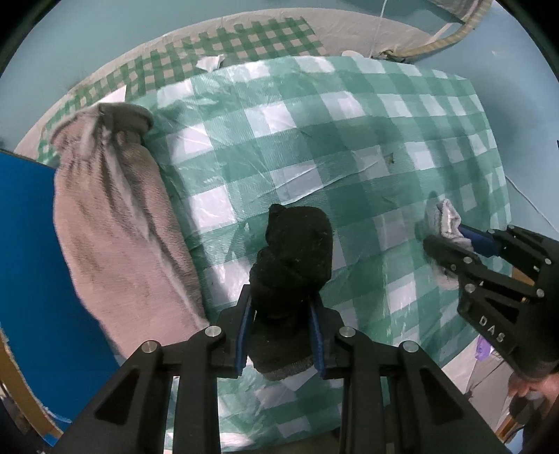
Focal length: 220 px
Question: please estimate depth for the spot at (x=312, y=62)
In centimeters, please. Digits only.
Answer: 15.7

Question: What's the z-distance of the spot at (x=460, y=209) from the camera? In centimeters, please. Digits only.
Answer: 17.7

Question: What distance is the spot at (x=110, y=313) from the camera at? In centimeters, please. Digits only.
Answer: 10.8

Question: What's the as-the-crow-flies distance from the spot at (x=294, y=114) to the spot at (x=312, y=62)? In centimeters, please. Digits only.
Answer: 7.1

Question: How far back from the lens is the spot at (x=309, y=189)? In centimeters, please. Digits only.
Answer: 15.9

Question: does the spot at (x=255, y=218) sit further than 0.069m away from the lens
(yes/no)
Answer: yes

